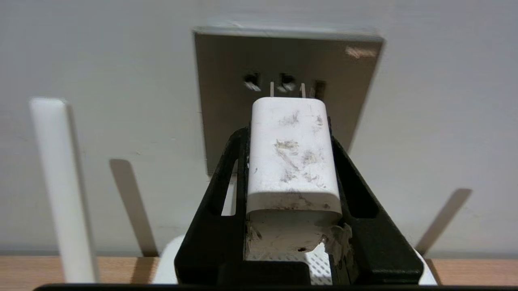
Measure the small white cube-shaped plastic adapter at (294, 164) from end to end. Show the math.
Physical span ≈ 6.3 cm
Endpoints: (294, 98), (294, 251)
Span in the image = 251 − 98 = 153 px
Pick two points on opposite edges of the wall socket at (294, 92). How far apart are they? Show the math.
Physical span ≈ 8.9 cm
Endpoints: (200, 101), (368, 86)
Span in the image = √((368 − 200)² + (101 − 86)²) = 169 px
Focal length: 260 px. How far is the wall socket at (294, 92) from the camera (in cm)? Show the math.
Distance from the camera = focal length × physical span / span in the image = 260 × 8.9 / 169 = 13.7 cm
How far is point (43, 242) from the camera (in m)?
0.24
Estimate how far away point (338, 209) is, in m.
0.09
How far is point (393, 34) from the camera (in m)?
0.13
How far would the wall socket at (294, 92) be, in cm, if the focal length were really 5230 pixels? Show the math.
Distance from the camera = focal length × physical span / span in the image = 5230 × 8.9 / 169 = 275.4 cm
